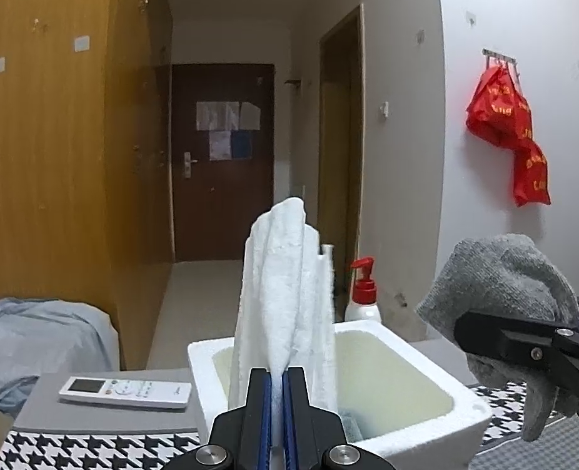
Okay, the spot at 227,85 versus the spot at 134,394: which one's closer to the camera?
The spot at 134,394.
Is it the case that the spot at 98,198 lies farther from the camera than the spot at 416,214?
No.
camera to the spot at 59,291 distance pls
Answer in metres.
1.26 metres.
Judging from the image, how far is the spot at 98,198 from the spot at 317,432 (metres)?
1.35 metres.
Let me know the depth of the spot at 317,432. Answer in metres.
0.09 metres.
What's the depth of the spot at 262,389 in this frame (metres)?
0.10 metres.
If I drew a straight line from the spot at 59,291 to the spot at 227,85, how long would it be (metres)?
2.89 metres.
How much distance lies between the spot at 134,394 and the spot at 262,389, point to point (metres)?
0.42 metres.
